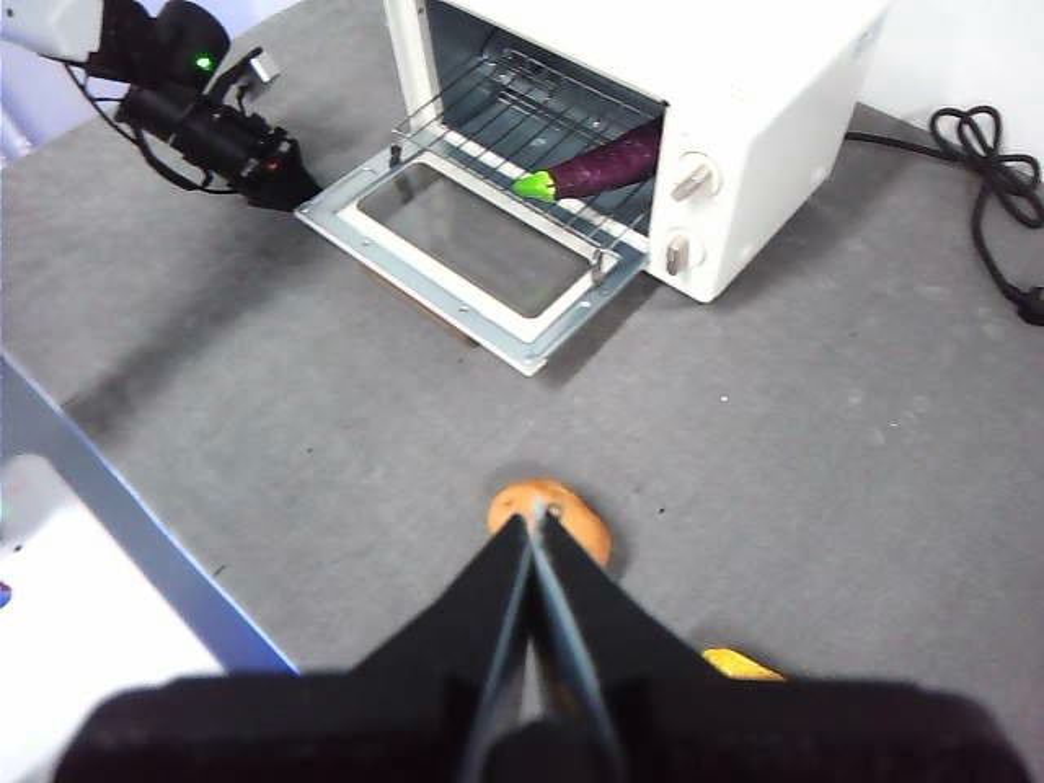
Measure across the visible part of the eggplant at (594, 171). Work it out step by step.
Actual size ~ 3.5 cm
Edge pixels: (586, 151), (603, 192)
Size in the image = sqrt((603 - 586)**2 + (192 - 151)**2) = 44 px
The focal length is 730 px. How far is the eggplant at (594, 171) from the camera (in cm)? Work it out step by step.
Depth = focal length * actual size / size in the image = 730 * 3.5 / 44 = 58.1 cm
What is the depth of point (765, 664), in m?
0.496
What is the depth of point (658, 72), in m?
0.509
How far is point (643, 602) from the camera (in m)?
0.521
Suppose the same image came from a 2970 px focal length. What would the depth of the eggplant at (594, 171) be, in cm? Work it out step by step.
Depth = focal length * actual size / size in the image = 2970 * 3.5 / 44 = 236.2 cm
